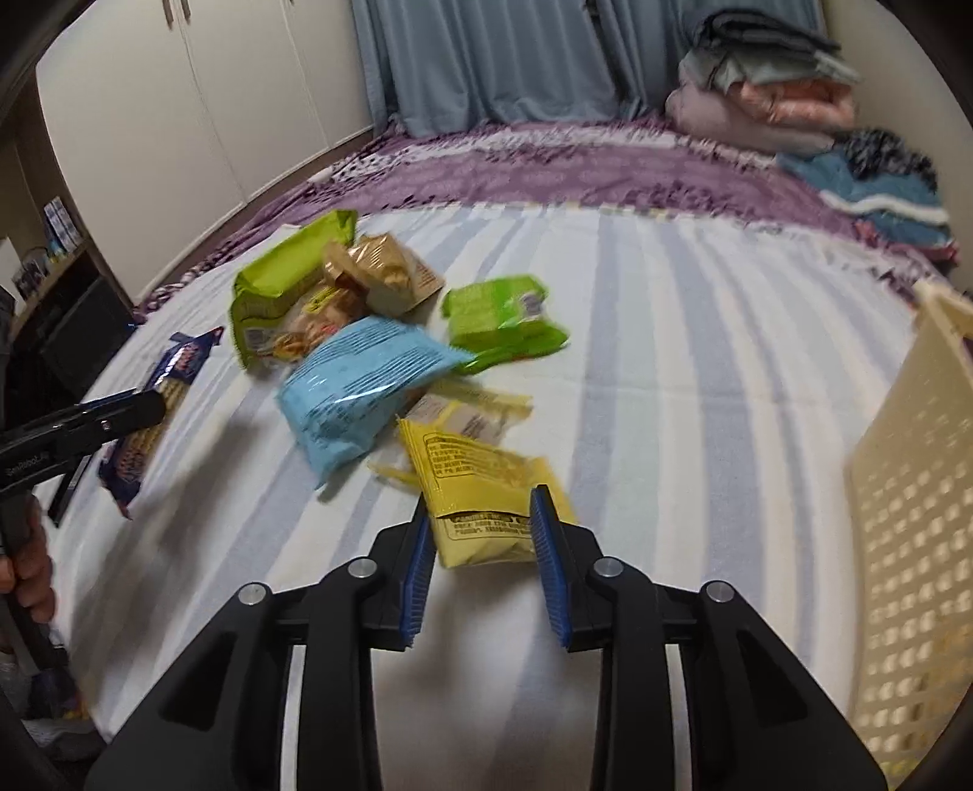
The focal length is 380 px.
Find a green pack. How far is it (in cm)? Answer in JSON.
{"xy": [498, 319], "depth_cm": 21.0}
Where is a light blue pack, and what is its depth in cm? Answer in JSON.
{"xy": [356, 380], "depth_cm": 18.2}
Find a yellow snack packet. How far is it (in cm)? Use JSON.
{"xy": [478, 487], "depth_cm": 12.5}
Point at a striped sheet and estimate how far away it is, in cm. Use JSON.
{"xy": [707, 399], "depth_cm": 17.4}
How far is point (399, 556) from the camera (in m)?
0.083
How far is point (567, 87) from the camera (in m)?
0.967
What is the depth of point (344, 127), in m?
1.054
